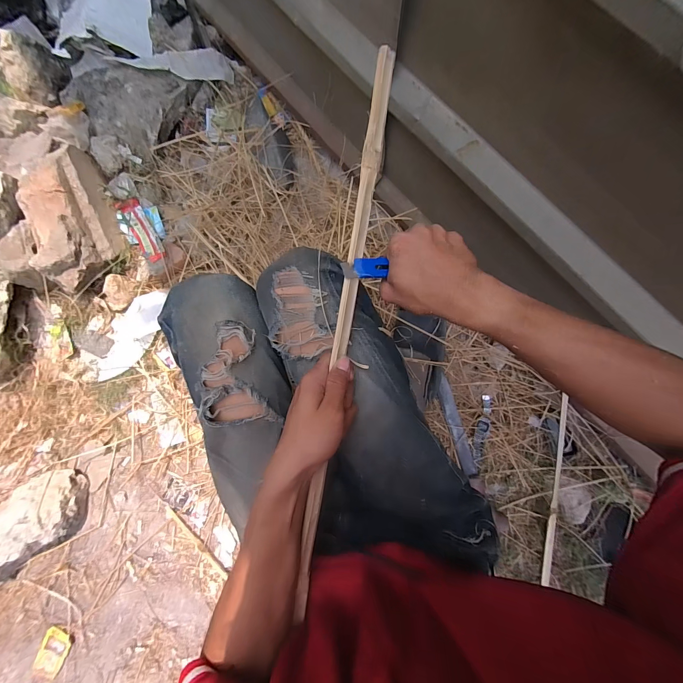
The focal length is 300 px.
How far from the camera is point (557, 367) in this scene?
0.944 ft

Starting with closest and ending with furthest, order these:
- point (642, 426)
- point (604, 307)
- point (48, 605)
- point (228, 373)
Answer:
point (642, 426) → point (228, 373) → point (604, 307) → point (48, 605)

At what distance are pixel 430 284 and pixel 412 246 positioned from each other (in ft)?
0.147

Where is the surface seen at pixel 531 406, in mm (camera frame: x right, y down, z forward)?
(464, 158, 743)

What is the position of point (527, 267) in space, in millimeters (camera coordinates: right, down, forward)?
(353, -140, 578)

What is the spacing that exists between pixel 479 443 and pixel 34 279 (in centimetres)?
116.6

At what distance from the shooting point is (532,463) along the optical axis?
2.387ft

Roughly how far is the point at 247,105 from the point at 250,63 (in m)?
0.112

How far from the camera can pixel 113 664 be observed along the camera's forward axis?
2.407 ft

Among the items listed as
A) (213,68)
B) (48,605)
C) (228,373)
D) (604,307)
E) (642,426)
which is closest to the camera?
(642,426)

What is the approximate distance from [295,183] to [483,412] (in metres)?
0.775

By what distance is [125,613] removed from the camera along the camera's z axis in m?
0.748

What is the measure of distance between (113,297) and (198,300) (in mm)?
654

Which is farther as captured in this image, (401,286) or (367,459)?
(367,459)

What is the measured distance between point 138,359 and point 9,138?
2.360ft

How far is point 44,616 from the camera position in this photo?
0.740 metres

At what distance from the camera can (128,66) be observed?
84.9 cm

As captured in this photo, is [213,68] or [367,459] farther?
[213,68]

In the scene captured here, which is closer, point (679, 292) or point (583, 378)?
point (583, 378)

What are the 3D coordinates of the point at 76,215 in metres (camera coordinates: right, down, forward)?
(-0.647, -0.308, 0.741)

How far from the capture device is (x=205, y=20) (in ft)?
2.934

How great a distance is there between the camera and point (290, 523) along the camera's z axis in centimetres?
31.0

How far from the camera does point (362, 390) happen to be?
36.1cm
